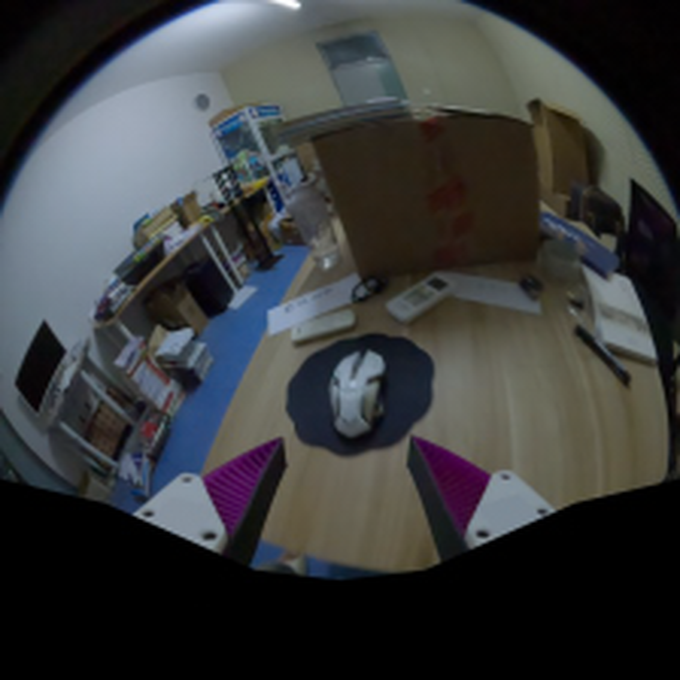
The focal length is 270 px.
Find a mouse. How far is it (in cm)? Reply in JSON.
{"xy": [356, 377], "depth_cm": 32.8}
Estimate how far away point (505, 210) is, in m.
0.38
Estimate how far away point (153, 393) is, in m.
1.33
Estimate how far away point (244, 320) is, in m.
1.93
